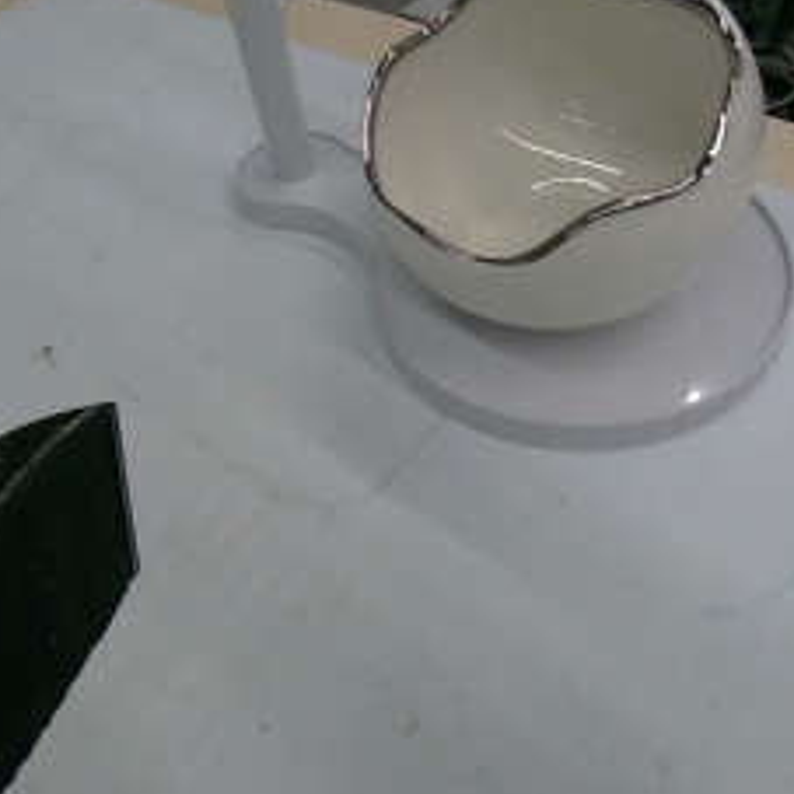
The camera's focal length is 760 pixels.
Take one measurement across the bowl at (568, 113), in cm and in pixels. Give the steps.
Real size: about 12.7 cm
Edge pixels: (365, 155), (757, 155)
Size in the image = 757 - 365 = 392 px
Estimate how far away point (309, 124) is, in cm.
40.7
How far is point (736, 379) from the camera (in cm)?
26.9
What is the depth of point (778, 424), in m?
0.271
